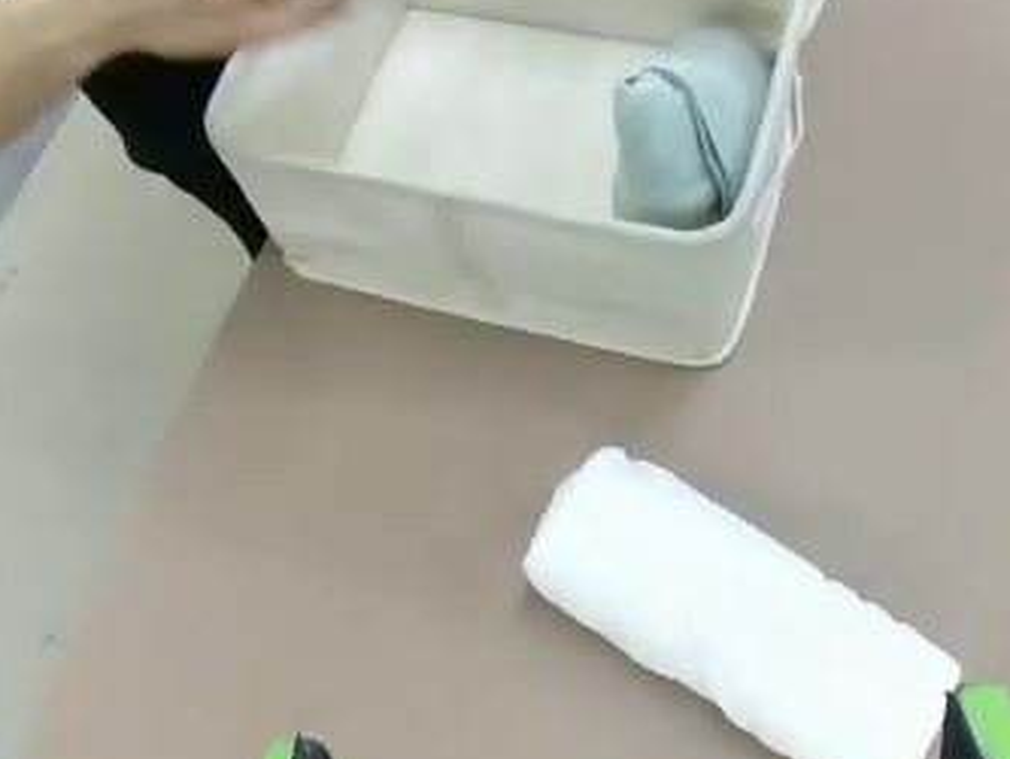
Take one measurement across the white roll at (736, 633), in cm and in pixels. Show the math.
Physical span ≈ 7.9 cm
Edge pixels: (698, 693), (790, 550)
Span in pixels = √((790 − 698)² + (693 − 550)²) = 170 px
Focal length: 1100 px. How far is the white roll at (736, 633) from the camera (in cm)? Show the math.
Distance from the camera = focal length × physical span / span in pixels = 1100 × 7.9 / 170 = 51.1 cm
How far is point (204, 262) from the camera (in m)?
1.70
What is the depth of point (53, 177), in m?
1.81
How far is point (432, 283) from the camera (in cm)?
61.1
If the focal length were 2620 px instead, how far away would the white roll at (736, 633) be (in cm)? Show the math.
Distance from the camera = focal length × physical span / span in pixels = 2620 × 7.9 / 170 = 121.8 cm
